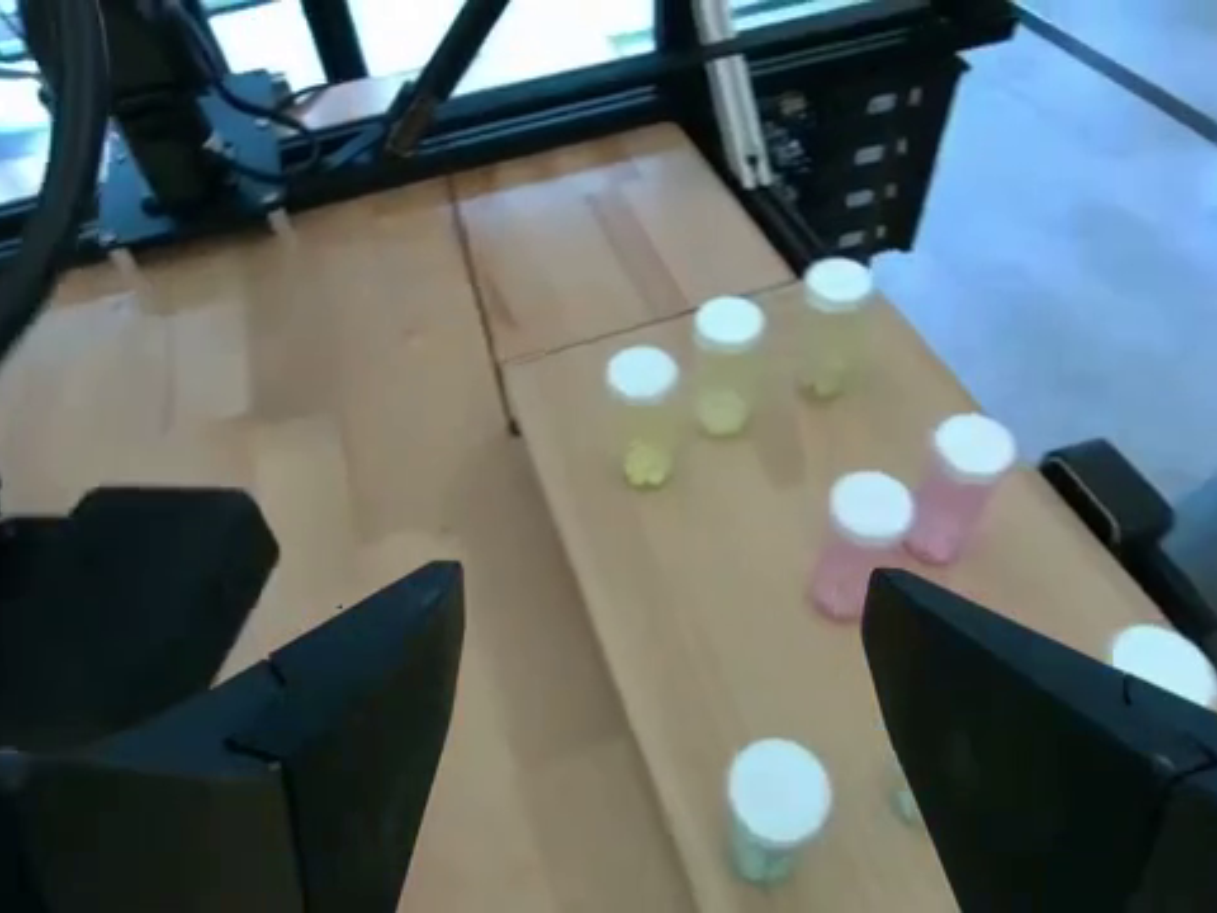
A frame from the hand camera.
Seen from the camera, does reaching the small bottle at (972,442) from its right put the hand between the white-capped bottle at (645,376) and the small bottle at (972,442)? No
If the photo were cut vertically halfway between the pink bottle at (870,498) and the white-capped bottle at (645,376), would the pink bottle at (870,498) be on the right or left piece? Right
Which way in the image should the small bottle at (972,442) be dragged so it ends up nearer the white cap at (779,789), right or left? Left
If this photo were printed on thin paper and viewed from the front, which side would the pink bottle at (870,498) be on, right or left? Right
